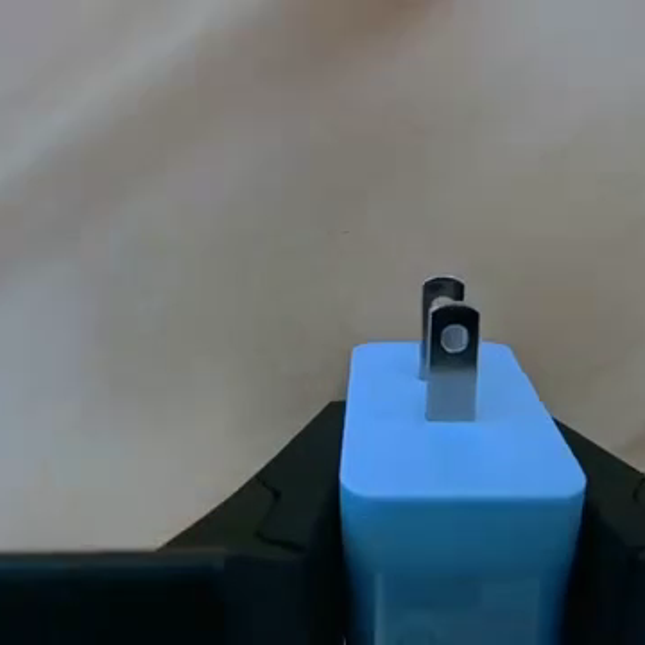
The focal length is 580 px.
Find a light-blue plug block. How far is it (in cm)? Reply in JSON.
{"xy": [461, 490], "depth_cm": 6.2}
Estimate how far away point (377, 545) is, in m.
0.06
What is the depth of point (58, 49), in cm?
8.9
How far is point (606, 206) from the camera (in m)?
0.10
